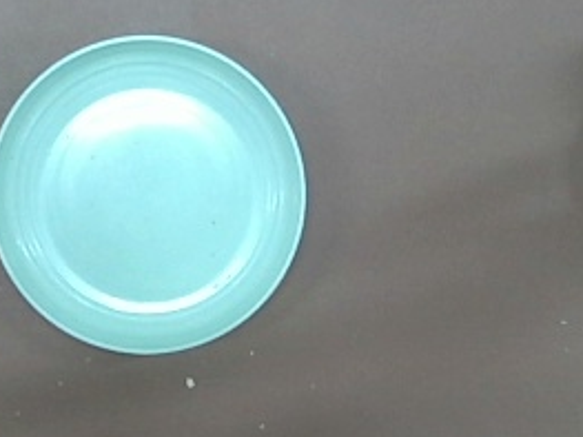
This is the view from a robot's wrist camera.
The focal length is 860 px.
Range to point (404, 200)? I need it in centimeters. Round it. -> Close to 59 cm.
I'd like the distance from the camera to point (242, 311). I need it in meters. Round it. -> Somewhere near 0.55 m.
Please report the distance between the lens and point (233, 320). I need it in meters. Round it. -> The camera is 0.55 m from point (233, 320).
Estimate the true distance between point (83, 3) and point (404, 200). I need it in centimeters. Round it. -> It comes to 24 cm.
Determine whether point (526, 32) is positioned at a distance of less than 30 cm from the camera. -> no
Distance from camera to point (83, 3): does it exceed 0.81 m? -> no
